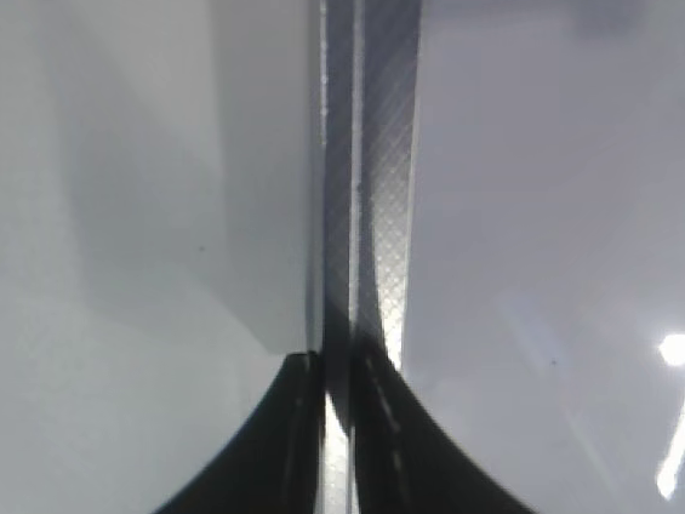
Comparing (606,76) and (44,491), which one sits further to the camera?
(44,491)

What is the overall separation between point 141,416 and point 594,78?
11.8 cm

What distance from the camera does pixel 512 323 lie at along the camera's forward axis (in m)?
0.128

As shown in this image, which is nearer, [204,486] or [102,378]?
[204,486]

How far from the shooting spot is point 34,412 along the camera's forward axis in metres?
0.138

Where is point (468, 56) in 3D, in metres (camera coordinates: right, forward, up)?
(0.022, 0.102, 0.034)

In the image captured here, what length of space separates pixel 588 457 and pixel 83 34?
142 mm

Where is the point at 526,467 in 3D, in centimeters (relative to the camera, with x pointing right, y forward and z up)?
(4.5, 14.8, -5.1)

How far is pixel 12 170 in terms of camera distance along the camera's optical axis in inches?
4.38

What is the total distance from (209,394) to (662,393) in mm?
102

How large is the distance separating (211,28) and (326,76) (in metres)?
0.021

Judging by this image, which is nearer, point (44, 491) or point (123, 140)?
point (123, 140)

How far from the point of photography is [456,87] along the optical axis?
4.12 inches

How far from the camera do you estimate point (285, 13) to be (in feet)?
0.324

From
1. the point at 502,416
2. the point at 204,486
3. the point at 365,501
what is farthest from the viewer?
the point at 502,416

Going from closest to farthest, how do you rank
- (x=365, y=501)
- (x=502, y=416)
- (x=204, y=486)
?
(x=204, y=486), (x=365, y=501), (x=502, y=416)

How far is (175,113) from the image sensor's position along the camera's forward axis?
10.6 cm

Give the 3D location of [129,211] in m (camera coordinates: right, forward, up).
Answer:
(-0.042, 0.115, 0.009)

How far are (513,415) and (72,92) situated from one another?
115mm

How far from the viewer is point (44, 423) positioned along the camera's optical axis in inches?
5.49

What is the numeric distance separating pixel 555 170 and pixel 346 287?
0.149 feet

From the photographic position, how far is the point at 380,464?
3.34 inches

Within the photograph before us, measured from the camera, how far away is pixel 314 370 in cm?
10.7
